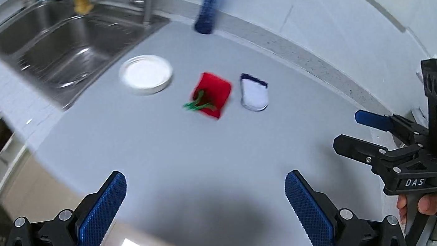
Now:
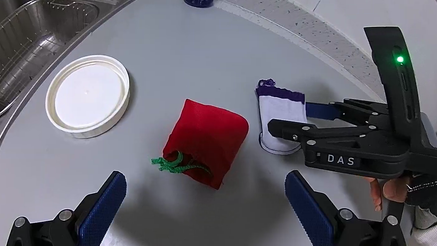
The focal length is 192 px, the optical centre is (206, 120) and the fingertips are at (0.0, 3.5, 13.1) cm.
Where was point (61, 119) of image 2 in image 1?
[130, 84]
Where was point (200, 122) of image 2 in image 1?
[210, 83]
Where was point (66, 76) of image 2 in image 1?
[130, 64]
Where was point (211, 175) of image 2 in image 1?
[214, 111]
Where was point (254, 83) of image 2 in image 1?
[238, 74]
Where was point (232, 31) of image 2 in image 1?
[225, 49]
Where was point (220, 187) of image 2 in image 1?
[220, 119]
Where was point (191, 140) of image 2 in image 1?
[204, 91]
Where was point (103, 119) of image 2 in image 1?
[156, 85]
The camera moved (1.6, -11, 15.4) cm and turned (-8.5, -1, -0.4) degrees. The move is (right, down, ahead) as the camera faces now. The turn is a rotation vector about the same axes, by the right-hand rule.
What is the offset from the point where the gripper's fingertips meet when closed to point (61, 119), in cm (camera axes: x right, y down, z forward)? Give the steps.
Match in image 1: (130, 84)
Lens distortion: too large to triangulate
Estimated depth ≈ 15.0 cm
Right of the camera ≈ -14.3 cm
Down from the camera ≈ -0.1 cm
Offset = (right, down, depth) − fingertips = (-14.3, -0.1, 15.0) − (0.0, 3.5, 13.1) = (-14.3, -3.6, 1.9) cm
If I closed now, would that point be between the fingertips? no
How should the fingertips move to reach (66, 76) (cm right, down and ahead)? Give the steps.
Match in image 1: (130, 64)
Lens distortion: too large to triangulate
Estimated depth ≈ 16.9 cm
Right of the camera ≈ -15.7 cm
Down from the camera ≈ -5.0 cm
Offset = (right, down, depth) − fingertips = (-15.7, -5.0, 16.9) − (0.0, 3.5, 13.1) = (-15.7, -8.5, 3.8) cm
If I closed now, would that point be between the fingertips? no
